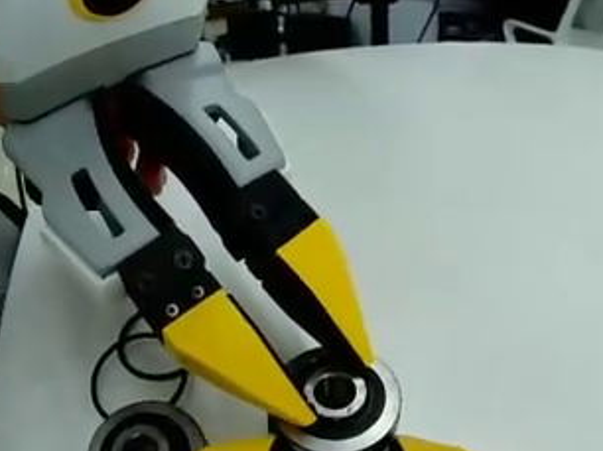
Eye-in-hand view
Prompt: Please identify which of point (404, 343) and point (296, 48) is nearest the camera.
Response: Point (404, 343).

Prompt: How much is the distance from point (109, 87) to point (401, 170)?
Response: ~19.9 centimetres.

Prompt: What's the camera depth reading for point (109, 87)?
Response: ~12.7 centimetres.

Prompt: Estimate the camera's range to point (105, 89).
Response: ~12.4 centimetres.

